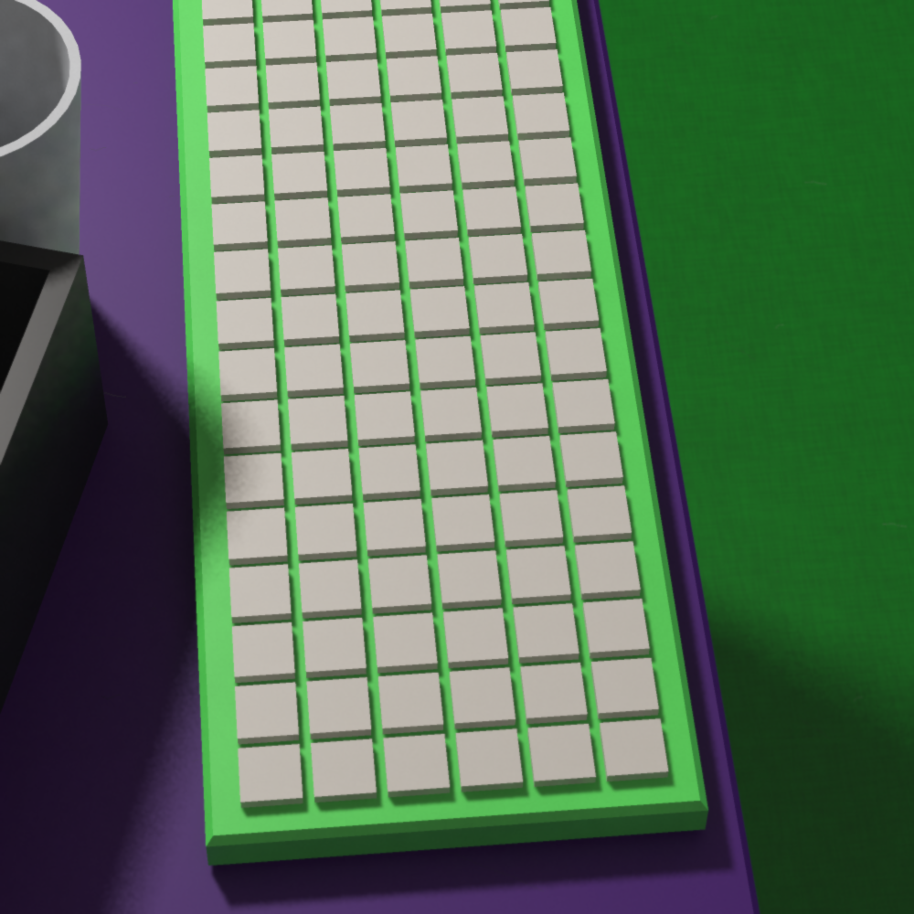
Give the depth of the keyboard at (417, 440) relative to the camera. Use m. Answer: 0.786
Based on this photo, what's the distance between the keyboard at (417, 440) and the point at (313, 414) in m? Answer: 0.031
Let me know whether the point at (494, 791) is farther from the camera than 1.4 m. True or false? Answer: False.
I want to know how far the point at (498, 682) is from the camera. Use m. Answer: 0.735
